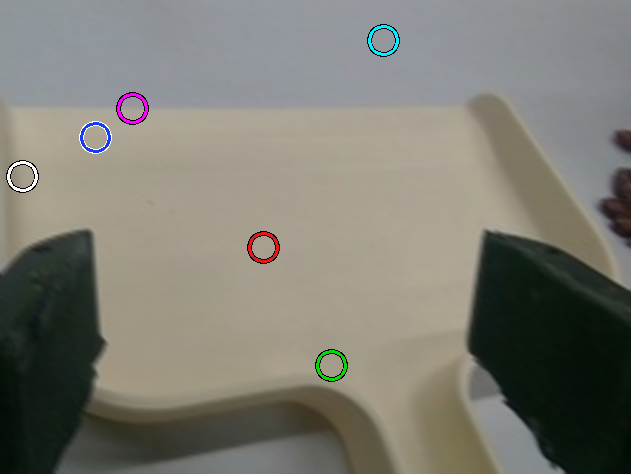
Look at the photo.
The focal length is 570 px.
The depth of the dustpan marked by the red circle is 17 centimeters.
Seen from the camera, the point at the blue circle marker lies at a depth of 17 centimeters.
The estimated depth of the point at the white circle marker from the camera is 15 centimeters.
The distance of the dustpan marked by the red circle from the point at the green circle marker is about 4 centimeters.
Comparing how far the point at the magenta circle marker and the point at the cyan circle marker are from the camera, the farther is the point at the cyan circle marker.
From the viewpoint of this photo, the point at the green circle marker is 15 centimeters away.
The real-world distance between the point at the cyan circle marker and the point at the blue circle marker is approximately 14 centimeters.
